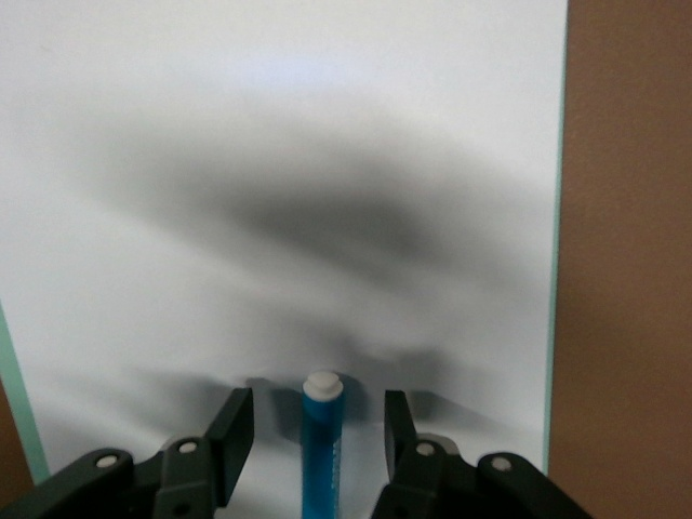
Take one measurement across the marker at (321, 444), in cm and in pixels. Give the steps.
Actual size ≈ 1.5 cm
Endpoints: (301, 444), (340, 445)
Size in the image = √((340 - 301)² + (445 - 444)²) = 39 px
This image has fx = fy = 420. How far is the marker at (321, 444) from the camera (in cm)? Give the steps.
Distance = focal length × actual size / size in the image = 420 × 1.5 / 39 = 16.2 cm
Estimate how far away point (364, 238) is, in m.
0.151
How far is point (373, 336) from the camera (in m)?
0.160
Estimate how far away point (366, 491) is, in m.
0.178
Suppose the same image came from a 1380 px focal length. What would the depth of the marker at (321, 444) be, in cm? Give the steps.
Distance = focal length × actual size / size in the image = 1380 × 1.5 / 39 = 53.1 cm
